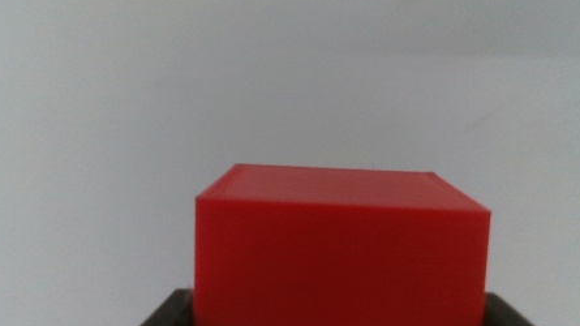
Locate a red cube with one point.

(339,287)

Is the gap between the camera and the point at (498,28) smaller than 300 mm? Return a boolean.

true

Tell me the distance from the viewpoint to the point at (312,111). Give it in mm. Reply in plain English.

It's roughly 258 mm from the lens.

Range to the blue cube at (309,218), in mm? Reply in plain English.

The camera can't see the blue cube from here.

